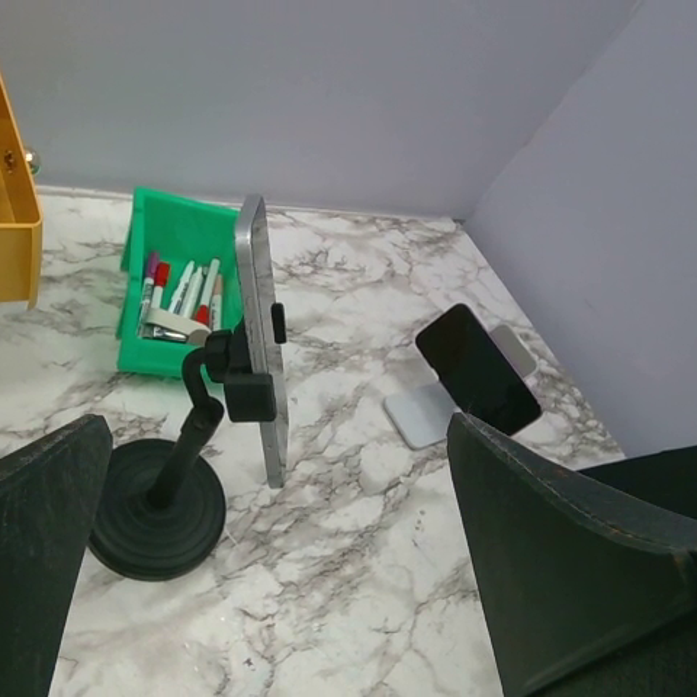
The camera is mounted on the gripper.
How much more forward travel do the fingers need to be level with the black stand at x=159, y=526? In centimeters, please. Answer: 9.3 centimeters
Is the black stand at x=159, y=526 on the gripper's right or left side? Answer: left
